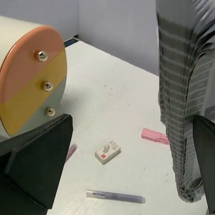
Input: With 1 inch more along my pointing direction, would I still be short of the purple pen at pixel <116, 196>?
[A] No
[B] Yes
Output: B
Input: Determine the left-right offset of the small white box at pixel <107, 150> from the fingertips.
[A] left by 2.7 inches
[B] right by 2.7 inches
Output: A
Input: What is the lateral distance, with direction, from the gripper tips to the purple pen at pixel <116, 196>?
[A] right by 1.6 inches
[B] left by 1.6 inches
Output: B
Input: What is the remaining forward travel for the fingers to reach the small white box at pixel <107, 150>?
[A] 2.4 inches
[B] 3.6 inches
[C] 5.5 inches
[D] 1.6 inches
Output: C
